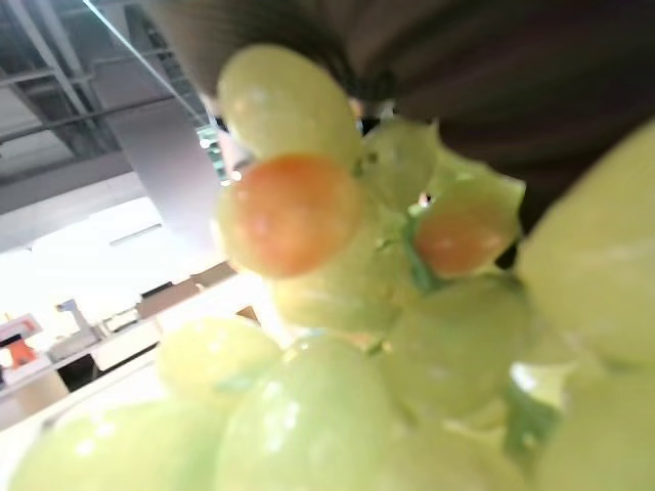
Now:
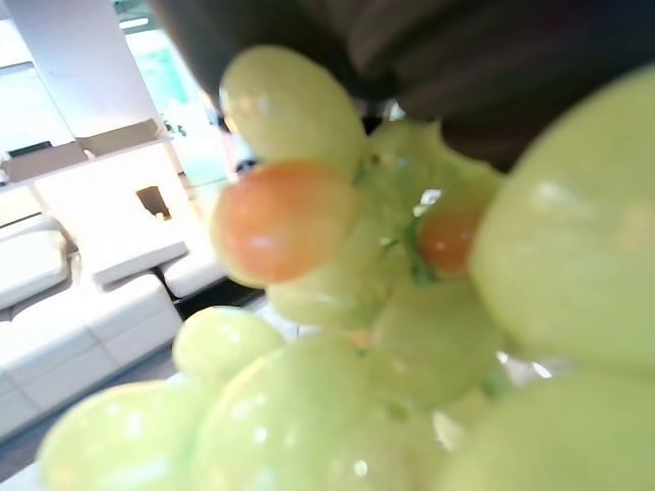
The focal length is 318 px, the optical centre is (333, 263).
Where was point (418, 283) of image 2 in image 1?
moved
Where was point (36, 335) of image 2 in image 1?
hidden
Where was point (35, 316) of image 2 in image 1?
hidden
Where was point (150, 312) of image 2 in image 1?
hidden
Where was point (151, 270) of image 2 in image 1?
hidden
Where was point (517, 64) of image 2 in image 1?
on the gripper
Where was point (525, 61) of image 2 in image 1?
on the gripper
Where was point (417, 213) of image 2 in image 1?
moved
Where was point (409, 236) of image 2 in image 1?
moved
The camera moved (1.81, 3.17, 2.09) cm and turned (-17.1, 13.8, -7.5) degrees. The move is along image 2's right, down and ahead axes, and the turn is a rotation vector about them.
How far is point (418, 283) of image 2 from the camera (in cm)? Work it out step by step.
In image 1: it moved, so can't triangulate
Estimated depth ≈ 7.6 cm
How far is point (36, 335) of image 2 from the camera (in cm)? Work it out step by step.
In image 1: hidden, so can't triangulate
Estimated depth ≈ 114.3 cm
